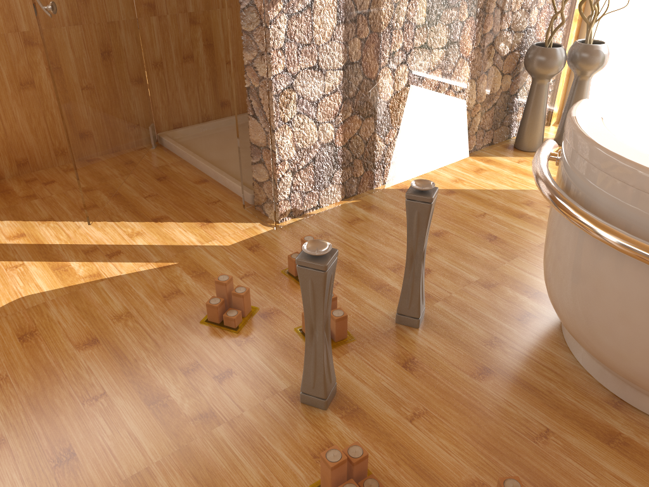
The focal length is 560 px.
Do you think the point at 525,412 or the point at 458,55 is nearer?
the point at 525,412

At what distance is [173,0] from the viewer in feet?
9.57

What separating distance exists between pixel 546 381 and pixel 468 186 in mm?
1271

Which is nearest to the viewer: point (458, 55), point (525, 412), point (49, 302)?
point (525, 412)

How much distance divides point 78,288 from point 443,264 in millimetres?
1313

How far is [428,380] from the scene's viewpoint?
158 cm

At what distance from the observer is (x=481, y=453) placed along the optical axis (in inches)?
53.9

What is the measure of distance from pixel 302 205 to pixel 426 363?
0.96 meters

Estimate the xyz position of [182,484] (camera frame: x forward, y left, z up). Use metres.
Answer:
(1.30, 0.33, -0.56)

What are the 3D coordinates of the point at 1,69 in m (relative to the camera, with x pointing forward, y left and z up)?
(2.56, 1.47, 0.79)

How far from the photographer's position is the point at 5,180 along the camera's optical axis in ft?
8.98

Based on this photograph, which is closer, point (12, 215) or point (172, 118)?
point (12, 215)

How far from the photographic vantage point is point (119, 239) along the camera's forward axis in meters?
2.25

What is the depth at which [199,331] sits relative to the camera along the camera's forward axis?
1.76 m

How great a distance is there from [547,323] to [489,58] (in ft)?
4.94

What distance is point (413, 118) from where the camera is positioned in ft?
8.45

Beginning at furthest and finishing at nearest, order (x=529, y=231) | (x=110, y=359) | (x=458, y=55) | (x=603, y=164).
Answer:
(x=458, y=55)
(x=529, y=231)
(x=110, y=359)
(x=603, y=164)

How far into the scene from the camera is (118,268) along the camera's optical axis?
207 centimetres

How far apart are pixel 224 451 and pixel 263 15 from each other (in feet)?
4.50

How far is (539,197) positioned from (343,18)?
120cm

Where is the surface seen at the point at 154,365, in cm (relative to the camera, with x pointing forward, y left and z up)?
(163, 49, -35)

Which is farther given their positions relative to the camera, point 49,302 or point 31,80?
point 31,80

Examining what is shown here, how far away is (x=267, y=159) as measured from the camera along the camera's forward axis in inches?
85.7
